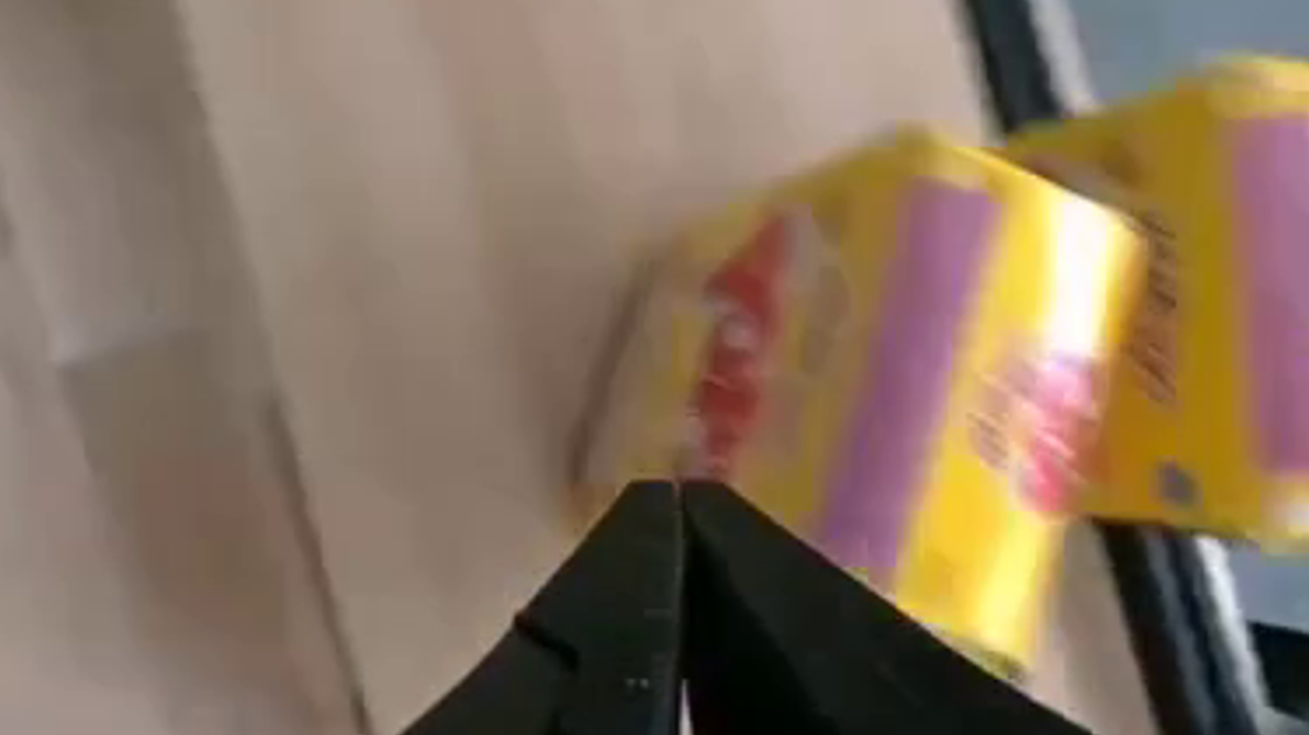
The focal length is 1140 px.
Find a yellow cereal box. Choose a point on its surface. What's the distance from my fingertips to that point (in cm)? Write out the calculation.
Where the fingertips would meet: at (691, 524), depth ≈ 10.9 cm
Yellow cereal box: at (1279, 400), depth ≈ 16.7 cm
Forward = object depth − fingertip depth = 16.7 − 10.9 = 5.8 cm
Right of the fingertips ≈ 9.3 cm
Down from the fingertips ≈ -0.8 cm
Straight-line distance = √(forward² + right² + down²) = √(5.8² + 9.3² + (-0.8)²) = 11.0 cm
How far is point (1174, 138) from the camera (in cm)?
18.4
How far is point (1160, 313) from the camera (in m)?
0.186
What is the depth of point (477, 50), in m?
0.268
